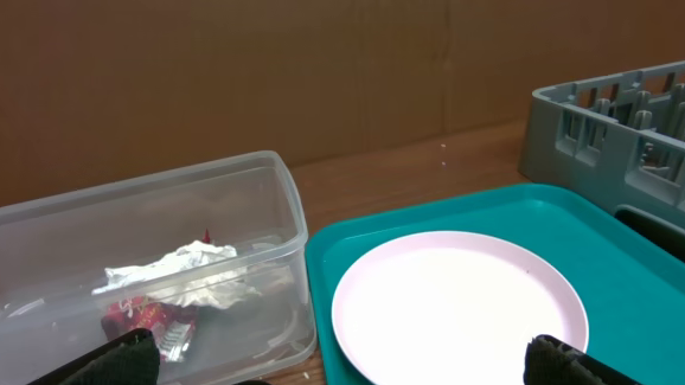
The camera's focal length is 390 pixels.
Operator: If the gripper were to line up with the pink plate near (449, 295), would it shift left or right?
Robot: right
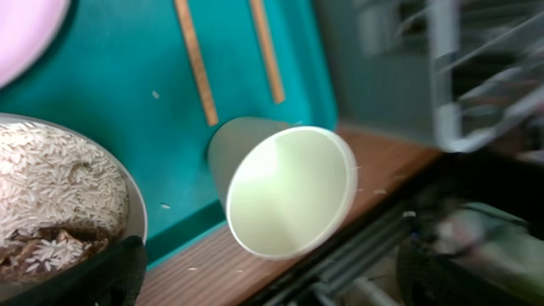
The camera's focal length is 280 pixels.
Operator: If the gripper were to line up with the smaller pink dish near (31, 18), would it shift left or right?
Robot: left
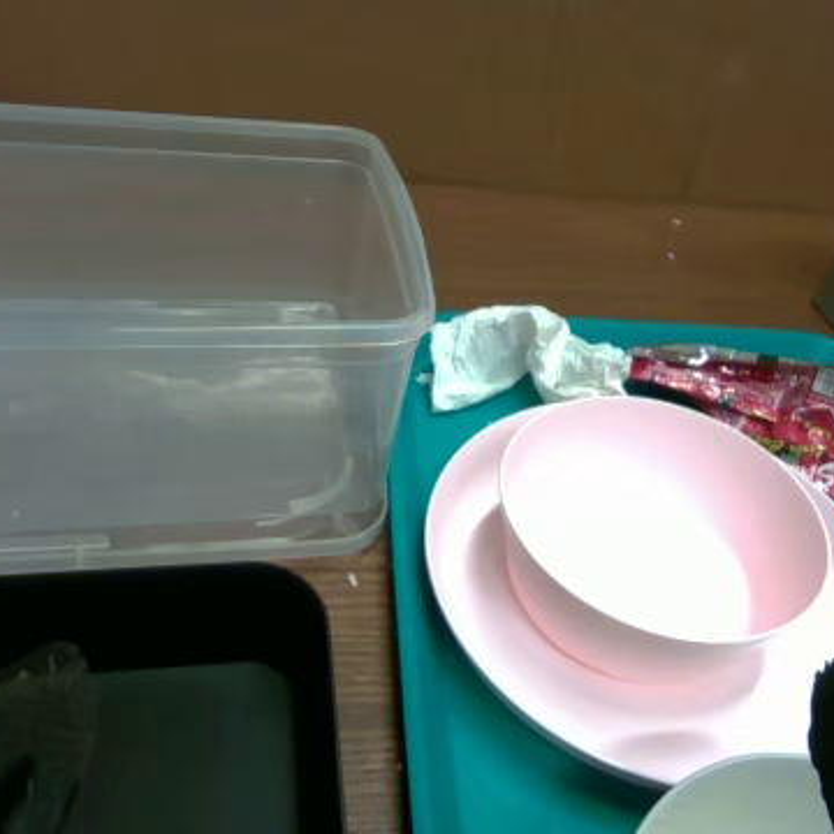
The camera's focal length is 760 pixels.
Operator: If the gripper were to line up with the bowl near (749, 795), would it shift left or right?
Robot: right
